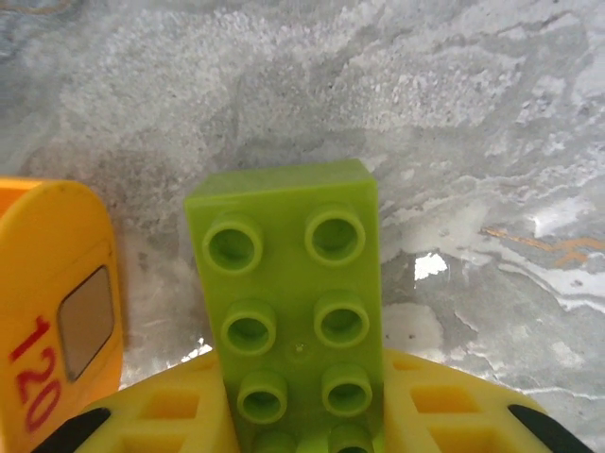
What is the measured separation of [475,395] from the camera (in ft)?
0.214

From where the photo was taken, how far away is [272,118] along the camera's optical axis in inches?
3.23

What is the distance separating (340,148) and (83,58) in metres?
0.059

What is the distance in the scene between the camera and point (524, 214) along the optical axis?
3.51 inches

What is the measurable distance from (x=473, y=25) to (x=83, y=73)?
3.29 inches

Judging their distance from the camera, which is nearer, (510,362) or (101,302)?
(101,302)

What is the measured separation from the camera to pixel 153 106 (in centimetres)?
8.1

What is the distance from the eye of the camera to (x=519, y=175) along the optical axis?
0.283ft

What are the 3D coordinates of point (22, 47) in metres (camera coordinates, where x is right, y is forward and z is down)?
(-0.059, 0.077, -0.038)

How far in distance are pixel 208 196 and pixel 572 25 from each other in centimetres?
8.3

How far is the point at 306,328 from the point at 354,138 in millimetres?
43

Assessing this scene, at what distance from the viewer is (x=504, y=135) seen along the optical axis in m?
0.084

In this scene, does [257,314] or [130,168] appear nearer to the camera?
[257,314]

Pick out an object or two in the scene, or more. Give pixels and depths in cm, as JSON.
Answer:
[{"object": "lime green brick", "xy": [293, 283], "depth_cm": 6.6}]

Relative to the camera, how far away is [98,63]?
7.8 cm

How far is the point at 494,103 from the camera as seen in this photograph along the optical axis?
81 millimetres

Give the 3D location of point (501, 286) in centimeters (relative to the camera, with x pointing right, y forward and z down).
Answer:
(5.1, 9.5, 1.5)
